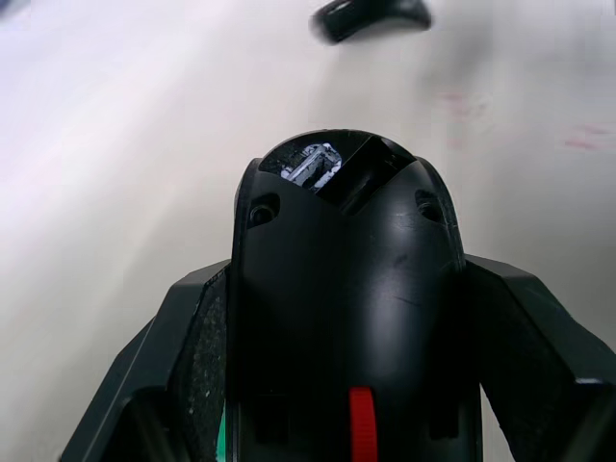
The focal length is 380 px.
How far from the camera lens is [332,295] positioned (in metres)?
0.08

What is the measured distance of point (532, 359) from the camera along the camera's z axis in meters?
0.06

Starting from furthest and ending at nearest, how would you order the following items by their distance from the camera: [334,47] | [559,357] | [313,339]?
[334,47]
[313,339]
[559,357]

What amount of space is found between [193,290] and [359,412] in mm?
38

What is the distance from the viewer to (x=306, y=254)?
85mm

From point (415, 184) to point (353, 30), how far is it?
30.0 centimetres

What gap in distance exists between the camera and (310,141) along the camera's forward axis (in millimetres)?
105

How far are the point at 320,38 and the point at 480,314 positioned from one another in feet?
1.09

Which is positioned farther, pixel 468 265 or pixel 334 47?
pixel 334 47

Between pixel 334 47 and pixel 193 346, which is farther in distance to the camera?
pixel 334 47

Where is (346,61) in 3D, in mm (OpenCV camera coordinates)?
(34, -147, 328)

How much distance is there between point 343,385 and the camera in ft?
0.24

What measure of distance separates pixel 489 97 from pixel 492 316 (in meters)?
0.28

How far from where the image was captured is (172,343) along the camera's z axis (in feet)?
0.20

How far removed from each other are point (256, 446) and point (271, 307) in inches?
1.06

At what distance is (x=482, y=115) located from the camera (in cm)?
28.7

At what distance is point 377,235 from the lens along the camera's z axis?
0.284ft

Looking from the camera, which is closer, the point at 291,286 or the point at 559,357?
the point at 559,357

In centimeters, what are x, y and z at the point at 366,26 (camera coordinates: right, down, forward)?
(5.3, -18.7, 34.4)

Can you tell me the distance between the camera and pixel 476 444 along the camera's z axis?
0.08 meters

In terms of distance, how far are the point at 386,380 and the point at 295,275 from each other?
2.8 cm

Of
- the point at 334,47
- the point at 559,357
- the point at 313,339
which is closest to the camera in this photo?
the point at 559,357

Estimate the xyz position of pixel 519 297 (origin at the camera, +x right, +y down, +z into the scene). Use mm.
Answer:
(38, 12, 67)
